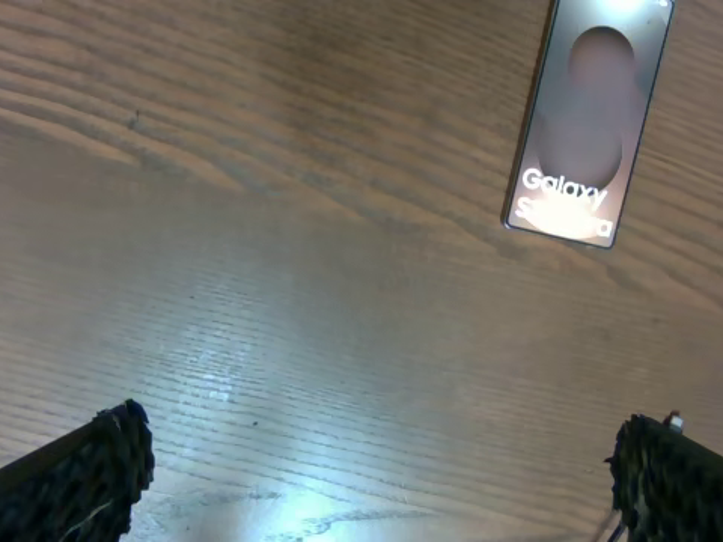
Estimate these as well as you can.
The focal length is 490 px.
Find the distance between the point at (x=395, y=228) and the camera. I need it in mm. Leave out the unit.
304
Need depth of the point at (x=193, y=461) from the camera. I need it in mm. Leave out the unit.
307
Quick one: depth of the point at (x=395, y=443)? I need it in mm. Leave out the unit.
321
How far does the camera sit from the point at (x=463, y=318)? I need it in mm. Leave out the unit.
316
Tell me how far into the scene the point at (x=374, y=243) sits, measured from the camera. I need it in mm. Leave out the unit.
304
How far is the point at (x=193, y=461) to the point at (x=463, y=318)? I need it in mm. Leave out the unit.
192
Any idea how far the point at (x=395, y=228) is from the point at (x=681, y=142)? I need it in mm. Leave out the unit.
205
